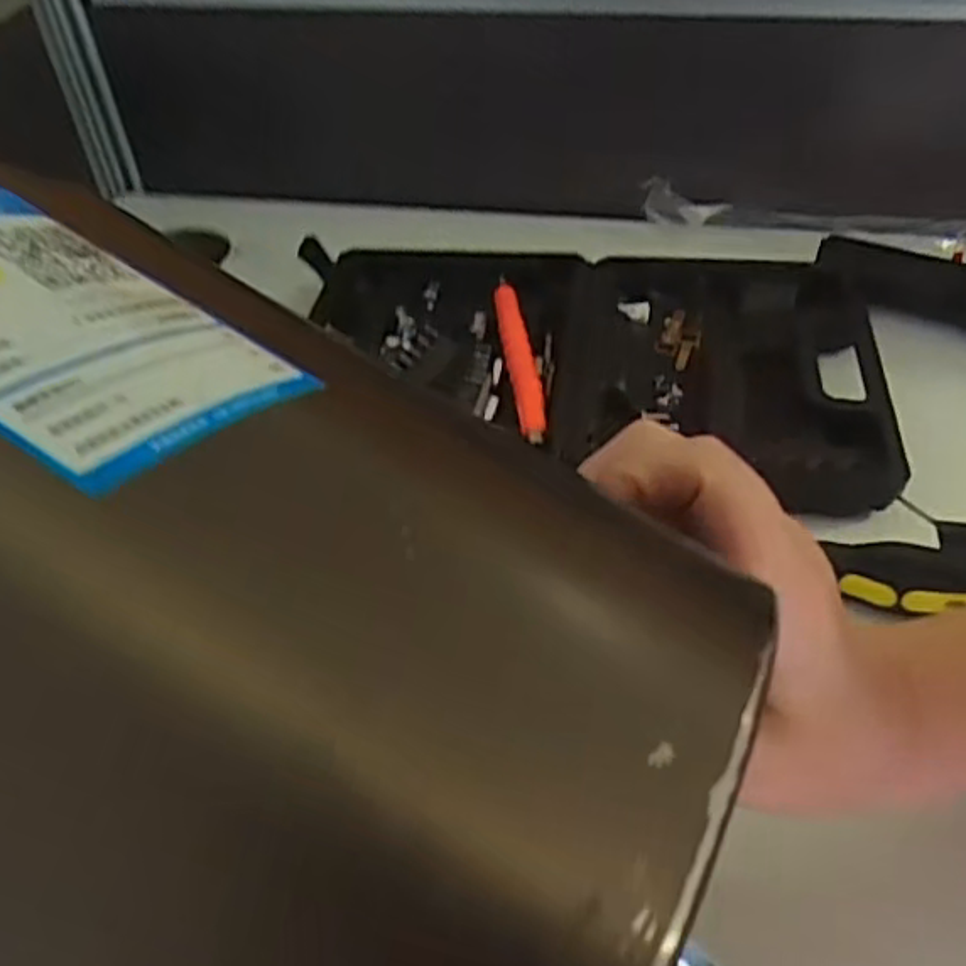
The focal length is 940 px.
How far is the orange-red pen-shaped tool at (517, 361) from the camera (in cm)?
54.3
